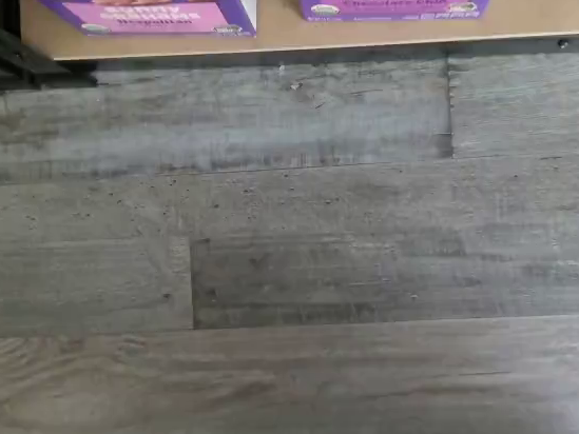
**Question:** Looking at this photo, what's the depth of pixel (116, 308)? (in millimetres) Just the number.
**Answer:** 589

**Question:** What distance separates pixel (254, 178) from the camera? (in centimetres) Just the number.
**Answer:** 58.1

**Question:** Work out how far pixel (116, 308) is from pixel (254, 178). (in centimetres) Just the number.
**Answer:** 17.4

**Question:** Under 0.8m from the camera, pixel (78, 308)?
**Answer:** Yes

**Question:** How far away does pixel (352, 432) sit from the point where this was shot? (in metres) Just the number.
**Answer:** 0.556

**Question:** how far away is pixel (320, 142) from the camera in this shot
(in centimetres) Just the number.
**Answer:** 57.5

